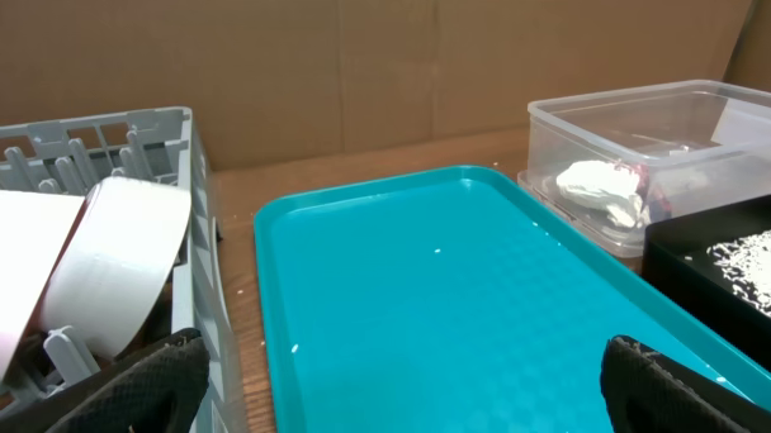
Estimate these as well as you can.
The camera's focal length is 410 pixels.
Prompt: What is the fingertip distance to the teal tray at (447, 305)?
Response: About 25.4cm.

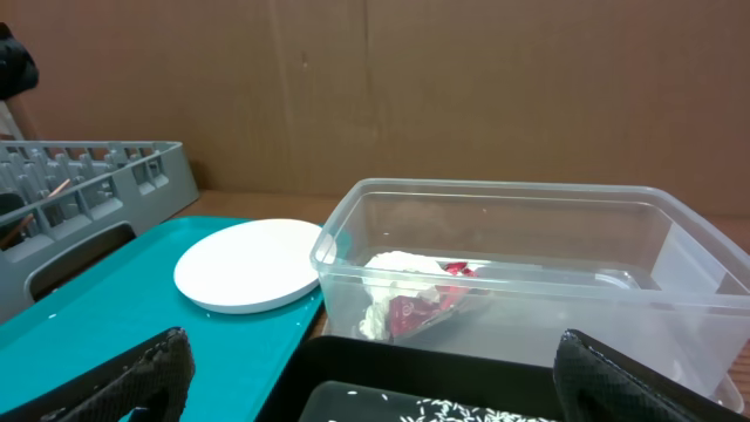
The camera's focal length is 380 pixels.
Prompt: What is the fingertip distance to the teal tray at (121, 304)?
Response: About 42.9cm.

